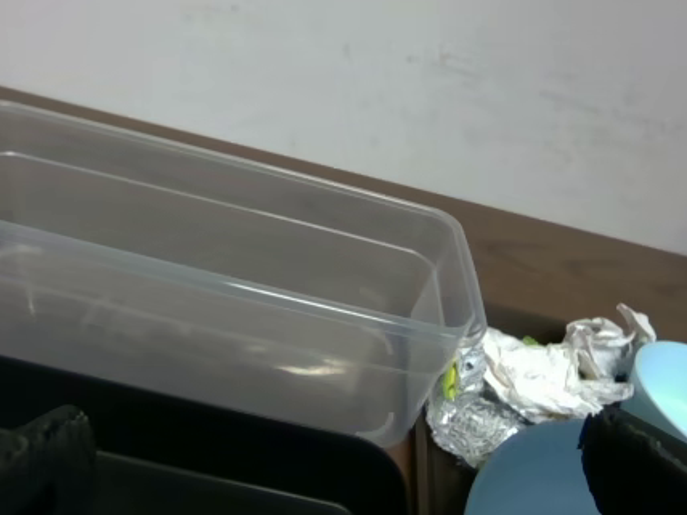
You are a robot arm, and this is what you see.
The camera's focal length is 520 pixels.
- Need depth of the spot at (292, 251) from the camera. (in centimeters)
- Around 36.3 cm
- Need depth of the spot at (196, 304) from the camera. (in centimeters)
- Around 25.6 cm
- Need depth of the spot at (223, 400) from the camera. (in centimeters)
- Around 29.6 cm
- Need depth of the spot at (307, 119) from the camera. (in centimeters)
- Around 58.1 cm
